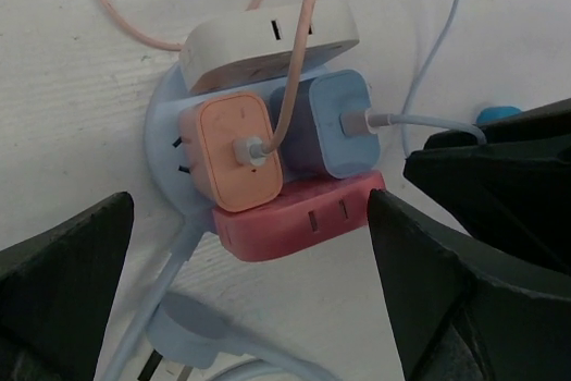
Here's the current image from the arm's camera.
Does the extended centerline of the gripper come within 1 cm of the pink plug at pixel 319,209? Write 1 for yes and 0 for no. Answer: 0
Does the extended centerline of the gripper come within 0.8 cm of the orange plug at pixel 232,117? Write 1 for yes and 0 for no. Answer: 0
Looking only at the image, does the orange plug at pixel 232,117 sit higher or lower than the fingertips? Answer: The orange plug at pixel 232,117 is higher in the image.
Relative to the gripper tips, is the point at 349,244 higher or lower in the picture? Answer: The point at 349,244 is lower in the picture.
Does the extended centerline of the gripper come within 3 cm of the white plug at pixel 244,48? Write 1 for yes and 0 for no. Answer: 0
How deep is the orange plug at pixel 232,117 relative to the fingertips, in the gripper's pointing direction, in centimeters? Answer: Looks like 2 cm.
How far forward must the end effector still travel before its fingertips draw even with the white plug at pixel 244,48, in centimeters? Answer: Approximately 3 cm.
